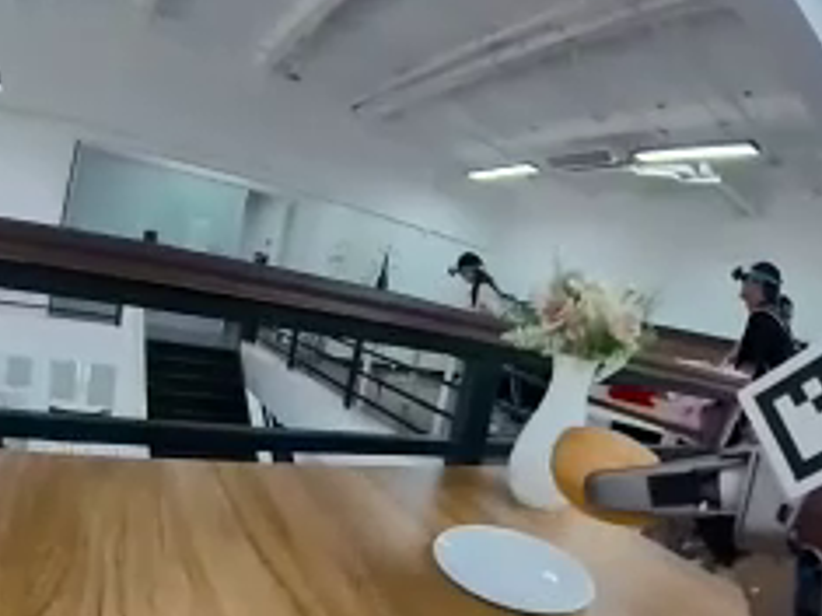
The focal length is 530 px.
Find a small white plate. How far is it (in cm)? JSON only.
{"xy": [501, 565], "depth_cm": 47.9}
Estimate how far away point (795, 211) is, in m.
4.253
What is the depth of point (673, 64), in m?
3.432
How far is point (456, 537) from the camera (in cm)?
51.7
